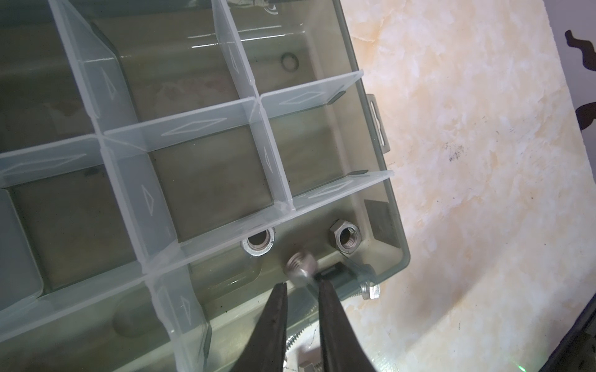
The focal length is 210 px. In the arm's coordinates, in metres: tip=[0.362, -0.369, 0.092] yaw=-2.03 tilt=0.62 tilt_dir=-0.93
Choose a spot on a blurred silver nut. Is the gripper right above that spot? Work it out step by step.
Blurred silver nut: pixel (301, 264)
Going straight down, the gripper lands at: (271, 255)
Error right in the image ≈ 0.023 m
Error up in the image ≈ -0.006 m
Image right, in the arm's axes = (cos(yaw), sin(yaw)) = (cos(-2.03), sin(-2.03)) = (-0.443, -0.896)
Image up, in the arm's axes = (-sin(yaw), cos(yaw)) = (0.896, -0.443)
Move = error right * image right + error up * image up = 0.023 * (-0.443, -0.896) + (-0.006) * (0.896, -0.443) = (-0.016, -0.018) m
Target = tip + move = (0.362, -0.369) + (-0.016, -0.018) = (0.346, -0.387) m
Distance to move = sqrt((-0.016)^2 + (-0.018)^2) = 0.024 m
Lined up (within 0.02 m)? 0.024 >= 0.02, so no
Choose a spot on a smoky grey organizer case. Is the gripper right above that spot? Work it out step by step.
Smoky grey organizer case: pixel (391, 209)
Going straight down, the gripper lands at: (271, 255)
Error right in the image ≈ 0.080 m
Error up in the image ≈ 0.035 m
Image right, in the arm's axes = (cos(yaw), sin(yaw)) = (cos(-2.03), sin(-2.03)) = (-0.443, -0.896)
Image up, in the arm's axes = (-sin(yaw), cos(yaw)) = (0.896, -0.443)
Move = error right * image right + error up * image up = 0.080 * (-0.443, -0.896) + 0.035 * (0.896, -0.443) = (-0.004, -0.087) m
Target = tip + move = (0.362, -0.369) + (-0.004, -0.087) = (0.358, -0.456) m
Distance to move = sqrt((-0.004)^2 + (-0.087)^2) = 0.087 m
Lined up (within 0.02 m)? 0.087 >= 0.02, so no
